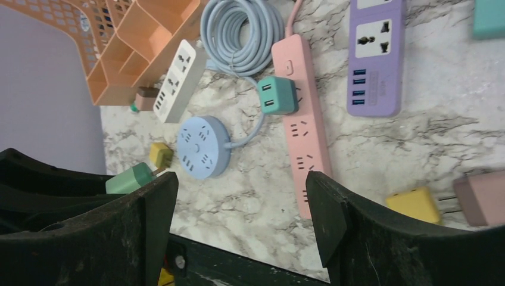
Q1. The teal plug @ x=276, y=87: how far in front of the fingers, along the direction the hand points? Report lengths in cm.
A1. It's 14.8 cm.

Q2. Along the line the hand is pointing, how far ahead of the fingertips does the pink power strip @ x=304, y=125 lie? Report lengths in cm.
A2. Approximately 13.9 cm.

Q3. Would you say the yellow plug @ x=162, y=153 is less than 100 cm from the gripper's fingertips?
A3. yes

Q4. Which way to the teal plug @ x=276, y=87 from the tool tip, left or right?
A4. Confirmed: right.

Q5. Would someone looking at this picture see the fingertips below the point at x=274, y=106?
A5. Yes.

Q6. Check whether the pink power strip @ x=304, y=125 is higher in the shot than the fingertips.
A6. Yes.

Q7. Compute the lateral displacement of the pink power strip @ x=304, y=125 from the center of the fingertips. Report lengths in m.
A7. Roughly 0.069 m to the right.

